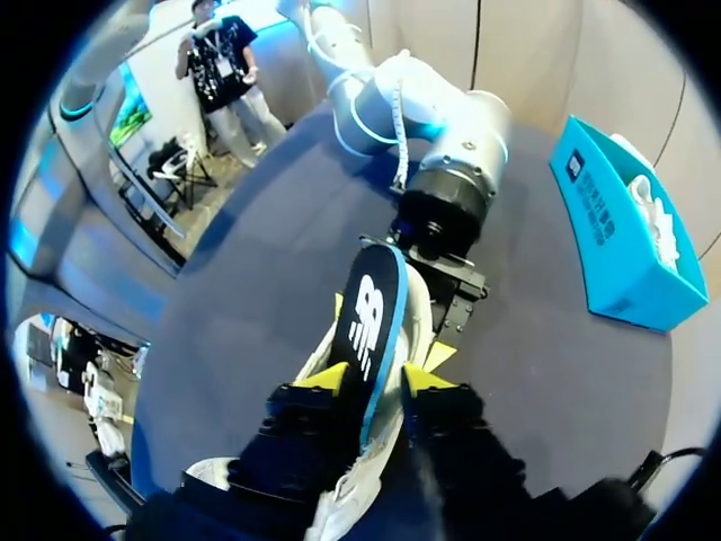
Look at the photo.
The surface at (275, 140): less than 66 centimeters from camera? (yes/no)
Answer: no
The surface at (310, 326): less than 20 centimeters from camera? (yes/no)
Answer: no
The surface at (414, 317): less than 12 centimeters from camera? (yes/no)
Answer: no
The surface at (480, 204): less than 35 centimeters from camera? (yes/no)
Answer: yes
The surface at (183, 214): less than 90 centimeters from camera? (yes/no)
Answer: no
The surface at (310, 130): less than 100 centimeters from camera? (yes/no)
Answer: yes
